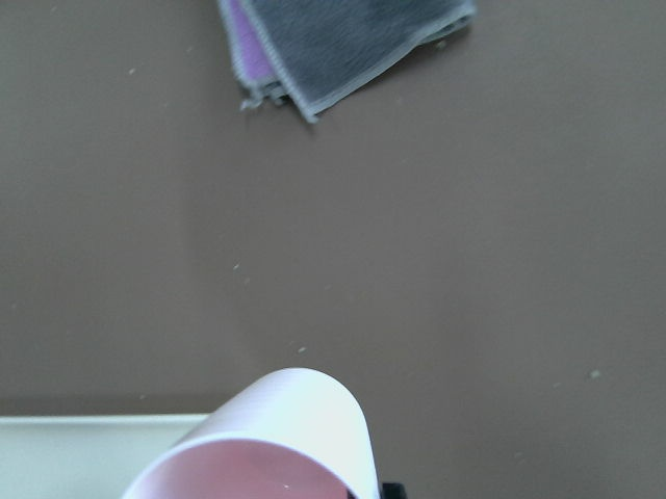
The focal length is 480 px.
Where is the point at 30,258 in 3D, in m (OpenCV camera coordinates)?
(-0.199, 0.007, 0.314)

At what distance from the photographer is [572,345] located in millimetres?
242

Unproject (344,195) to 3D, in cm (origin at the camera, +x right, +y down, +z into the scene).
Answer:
(0.6, -2.9, 26.7)

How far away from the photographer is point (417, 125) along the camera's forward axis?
25.8 centimetres

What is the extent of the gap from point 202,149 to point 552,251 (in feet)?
0.67

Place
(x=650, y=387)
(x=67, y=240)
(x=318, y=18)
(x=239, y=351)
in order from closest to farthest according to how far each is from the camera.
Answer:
(x=650, y=387)
(x=318, y=18)
(x=239, y=351)
(x=67, y=240)

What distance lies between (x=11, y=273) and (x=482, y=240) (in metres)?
0.30

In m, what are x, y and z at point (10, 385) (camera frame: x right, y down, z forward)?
(-0.215, 0.091, 0.318)

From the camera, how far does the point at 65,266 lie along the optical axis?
0.31 metres

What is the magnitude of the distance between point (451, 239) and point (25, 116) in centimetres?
28.3

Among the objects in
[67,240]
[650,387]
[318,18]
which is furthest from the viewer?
[67,240]

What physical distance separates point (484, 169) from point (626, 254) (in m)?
0.08

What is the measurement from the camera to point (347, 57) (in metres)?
0.26

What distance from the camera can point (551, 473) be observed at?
0.24 metres

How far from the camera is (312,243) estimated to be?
27.2 centimetres

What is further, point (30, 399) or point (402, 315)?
point (30, 399)

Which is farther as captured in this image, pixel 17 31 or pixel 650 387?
pixel 17 31

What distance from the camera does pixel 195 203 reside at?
0.943 ft

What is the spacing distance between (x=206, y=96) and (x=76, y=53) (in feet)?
0.32

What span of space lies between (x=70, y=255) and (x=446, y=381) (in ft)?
0.80

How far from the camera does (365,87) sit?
26.5 centimetres

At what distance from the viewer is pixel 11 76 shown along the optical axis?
0.32 metres
